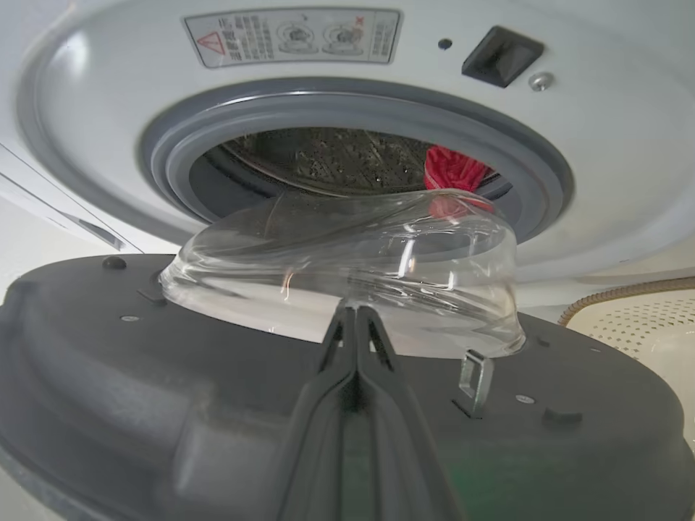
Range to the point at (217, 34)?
142 millimetres
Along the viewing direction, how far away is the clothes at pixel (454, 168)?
402 millimetres
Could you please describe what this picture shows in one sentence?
A gripper is in front of a front-loading washing machine with its clear-bowled door swung open and a piece of red fabric inside the drum.
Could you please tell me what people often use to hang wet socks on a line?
Clothes pegs
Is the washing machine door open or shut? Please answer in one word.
Open
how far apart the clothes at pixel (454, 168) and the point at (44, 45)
356 millimetres
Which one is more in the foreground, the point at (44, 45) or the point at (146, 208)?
the point at (44, 45)
